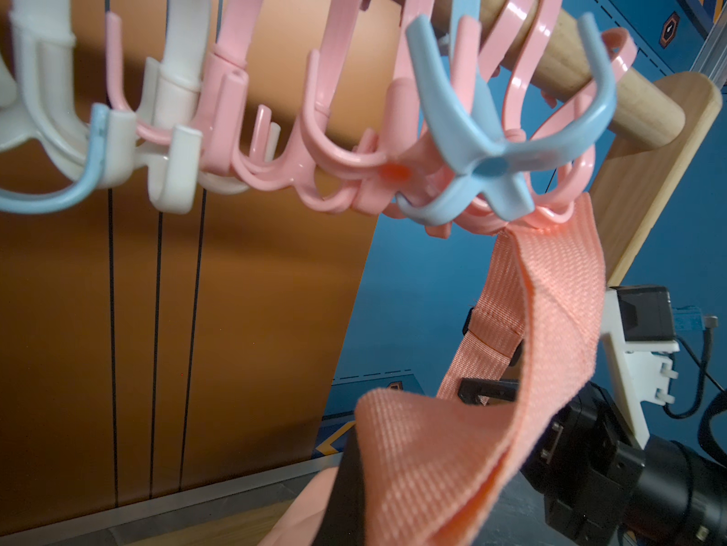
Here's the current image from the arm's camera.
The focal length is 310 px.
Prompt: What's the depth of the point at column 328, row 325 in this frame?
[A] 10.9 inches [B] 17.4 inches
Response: B

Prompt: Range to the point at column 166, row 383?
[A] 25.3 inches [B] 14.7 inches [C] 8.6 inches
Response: B

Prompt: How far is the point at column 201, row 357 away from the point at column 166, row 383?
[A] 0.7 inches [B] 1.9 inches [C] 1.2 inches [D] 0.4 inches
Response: B

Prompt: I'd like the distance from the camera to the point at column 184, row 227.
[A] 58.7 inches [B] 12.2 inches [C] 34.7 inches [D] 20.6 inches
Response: B

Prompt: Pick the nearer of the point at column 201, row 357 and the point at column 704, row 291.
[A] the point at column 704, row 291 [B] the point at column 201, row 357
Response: B

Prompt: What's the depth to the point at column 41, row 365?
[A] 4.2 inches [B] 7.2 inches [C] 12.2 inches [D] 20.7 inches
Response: C

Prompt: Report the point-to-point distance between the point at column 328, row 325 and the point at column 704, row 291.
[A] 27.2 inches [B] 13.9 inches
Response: A

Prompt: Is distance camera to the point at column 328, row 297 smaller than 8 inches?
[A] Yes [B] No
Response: B

